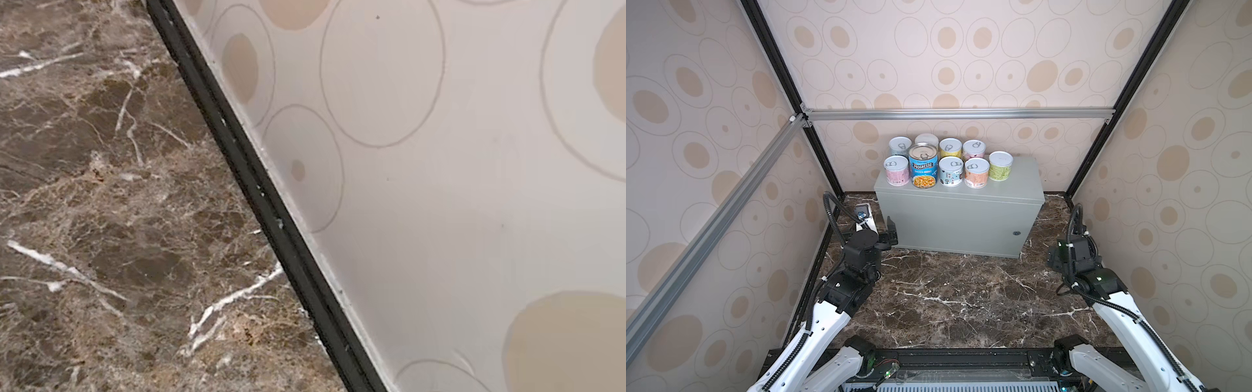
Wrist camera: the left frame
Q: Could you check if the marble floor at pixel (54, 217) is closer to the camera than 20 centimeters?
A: No.
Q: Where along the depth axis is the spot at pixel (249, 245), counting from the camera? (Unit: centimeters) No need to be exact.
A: About 38 centimeters.
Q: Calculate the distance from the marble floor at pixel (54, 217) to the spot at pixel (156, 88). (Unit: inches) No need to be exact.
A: About 6 inches.
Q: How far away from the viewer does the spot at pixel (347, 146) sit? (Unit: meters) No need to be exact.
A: About 0.43 meters.
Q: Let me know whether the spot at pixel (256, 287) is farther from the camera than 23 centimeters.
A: Yes.
